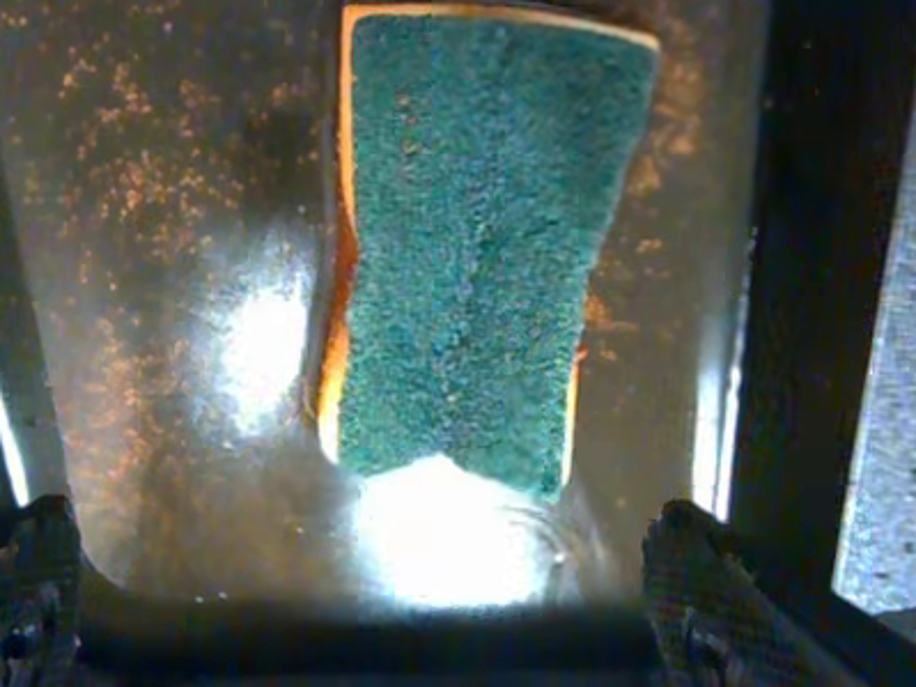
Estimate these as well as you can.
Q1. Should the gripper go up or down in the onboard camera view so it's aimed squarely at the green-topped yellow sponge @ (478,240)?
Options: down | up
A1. up

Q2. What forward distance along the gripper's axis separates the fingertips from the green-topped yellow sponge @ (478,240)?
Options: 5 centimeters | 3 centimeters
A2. 5 centimeters

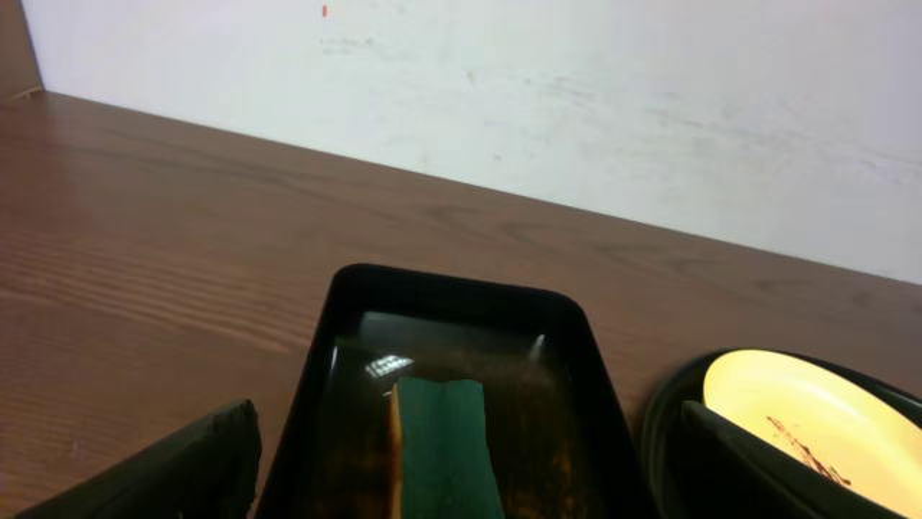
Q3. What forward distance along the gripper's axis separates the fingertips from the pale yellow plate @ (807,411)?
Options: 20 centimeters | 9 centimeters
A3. 20 centimeters

